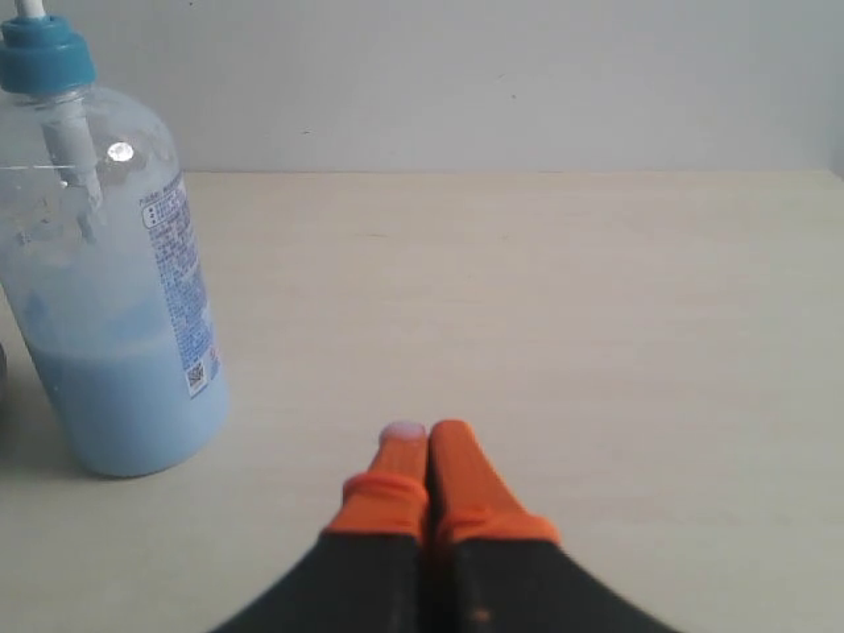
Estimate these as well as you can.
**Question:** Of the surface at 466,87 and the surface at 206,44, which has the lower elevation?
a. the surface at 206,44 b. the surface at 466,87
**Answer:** b.

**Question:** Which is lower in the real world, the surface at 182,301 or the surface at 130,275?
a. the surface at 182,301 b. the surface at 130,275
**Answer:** a.

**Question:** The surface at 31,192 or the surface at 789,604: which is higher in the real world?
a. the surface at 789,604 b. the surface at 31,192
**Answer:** b.

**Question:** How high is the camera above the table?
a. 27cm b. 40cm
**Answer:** a.

